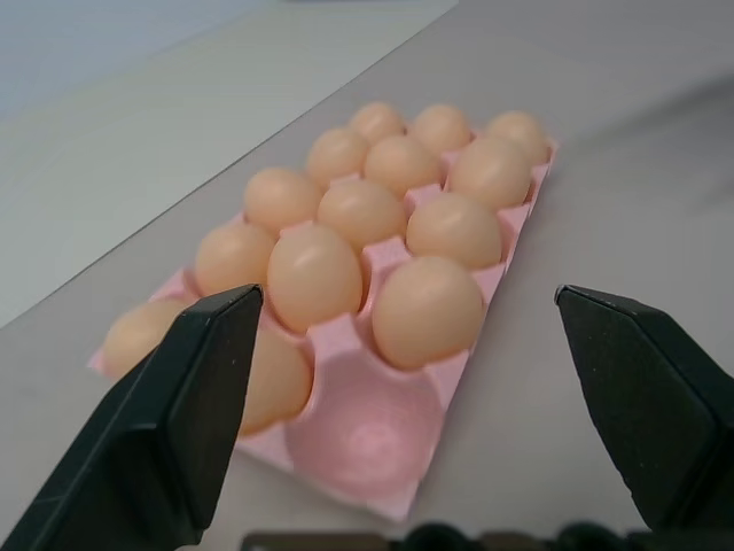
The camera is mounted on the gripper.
Which of the point at (182, 395) and the point at (364, 427) is the camera farther from?
=> The point at (364, 427) is the farther one.
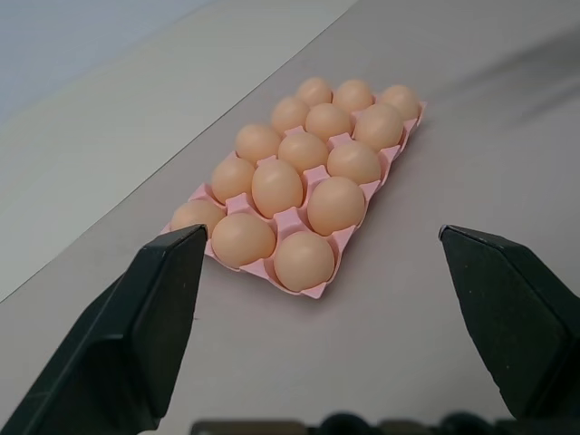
Which of the point at (251, 65) and the point at (280, 199) is the camera farther from?
=> The point at (251, 65) is the farther one.
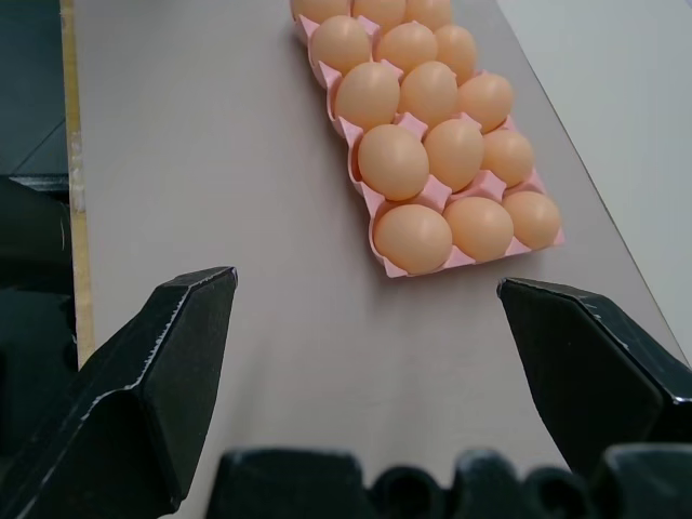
Which of the point at (175, 495) and the point at (527, 194) is the camera farther from?
=> The point at (527, 194) is the farther one.
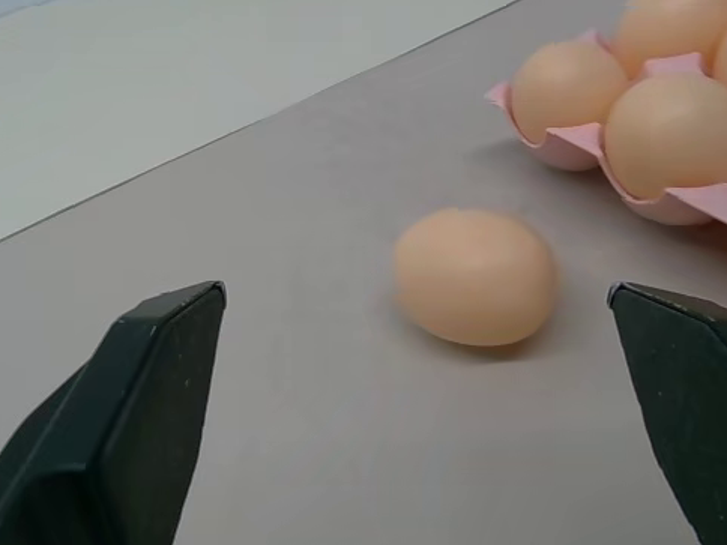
Which of the point at (77, 415) and the point at (421, 317) is the camera farther from?
=> The point at (421, 317) is the farther one.
